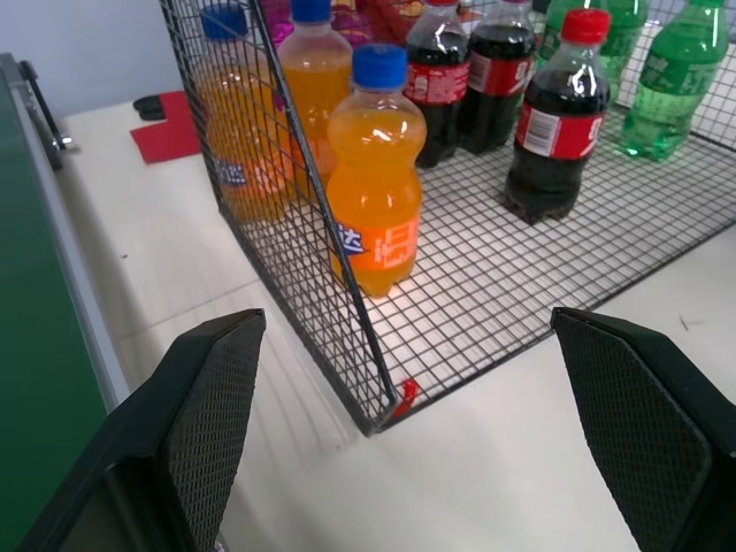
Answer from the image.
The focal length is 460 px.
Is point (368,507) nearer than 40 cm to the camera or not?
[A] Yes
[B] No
[A] Yes
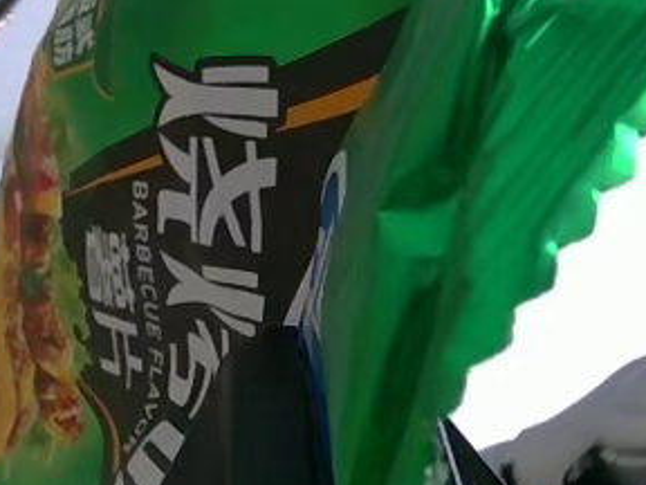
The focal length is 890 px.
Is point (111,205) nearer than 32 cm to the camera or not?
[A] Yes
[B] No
[A] Yes
